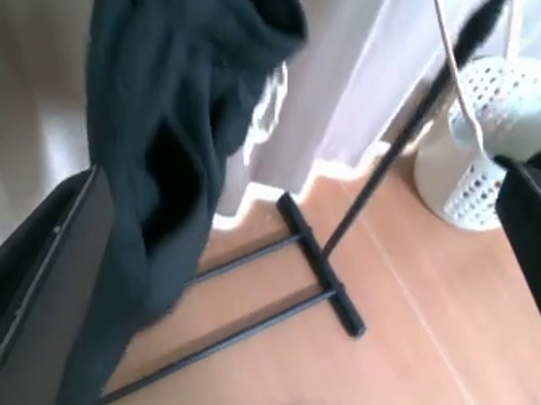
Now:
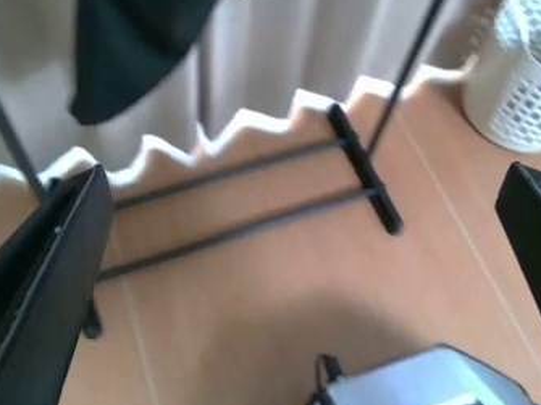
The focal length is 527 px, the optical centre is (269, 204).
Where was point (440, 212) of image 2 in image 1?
[400, 305]
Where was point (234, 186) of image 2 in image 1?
[185, 298]
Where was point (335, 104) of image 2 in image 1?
[285, 193]
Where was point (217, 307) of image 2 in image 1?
out of view
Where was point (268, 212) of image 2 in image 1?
[224, 325]
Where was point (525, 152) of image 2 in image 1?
[479, 229]
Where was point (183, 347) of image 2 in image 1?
out of view
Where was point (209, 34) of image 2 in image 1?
hidden
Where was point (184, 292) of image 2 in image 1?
out of view
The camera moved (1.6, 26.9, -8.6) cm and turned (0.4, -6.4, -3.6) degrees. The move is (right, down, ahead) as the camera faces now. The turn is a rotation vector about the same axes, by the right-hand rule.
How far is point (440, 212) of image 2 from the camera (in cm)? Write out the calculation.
Same point in image 1: (400, 305)
Lens distortion: small
Corrected for the turn = (400, 305) rotated by (-0.4, 6.4, 3.6) degrees = (458, 323)
Shift in y = 323 − 212 = 111 px
Pixels from centre = 323 − 204 = 119 px
Depth = (focal length × move down − pixels from centre × move ahead) / shift = (527 × 26.9 − 119 × (-8.6)) / 111 = (14176.3 − (-1023.4)) / 111 = 15199.7 / 111 = 136.9 cm
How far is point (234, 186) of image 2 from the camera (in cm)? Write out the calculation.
Same point in image 1: (185, 298)
Lens distortion: small
Corrected for the turn = (185, 298) rotated by (-0.4, 6.4, 3.6) degrees = (239, 297)
Shift in y = 297 − 186 = 111 px
Pixels from centre = 297 − 204 = 93 px
Depth = (focal length × move down − pixels from centre × move ahead) / shift = (527 × 26.9 − 93 × (-8.6)) / 111 = (14176.3 − (-799.8)) / 111 = 14976.1 / 111 = 134.9 cm
